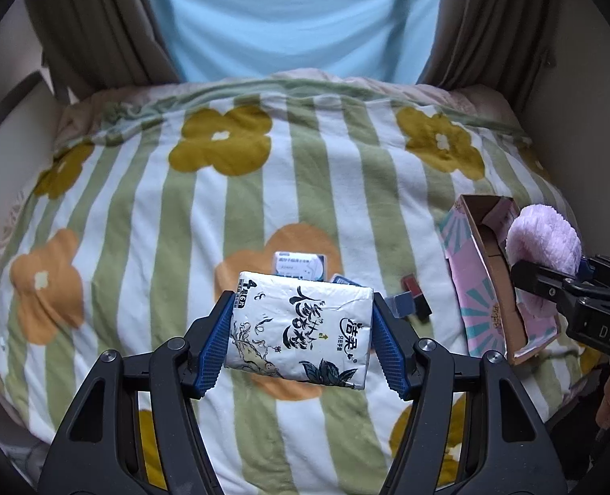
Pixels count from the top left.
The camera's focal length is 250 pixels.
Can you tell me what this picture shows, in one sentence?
A black gripper with blue pads holds a white printed pack above a bed with a green-and-white striped, flowered cover, while another gripper at the right holds a fluffy pink item over an open box.
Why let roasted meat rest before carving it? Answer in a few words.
So it keeps more of its juices.
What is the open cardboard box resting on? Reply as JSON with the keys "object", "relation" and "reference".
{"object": "open cardboard box", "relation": "on", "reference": "striped flowered bed cover"}
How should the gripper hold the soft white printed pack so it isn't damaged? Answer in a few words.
Gently by its sides, without squashing it.
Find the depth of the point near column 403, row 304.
It's 35.3 centimetres away.
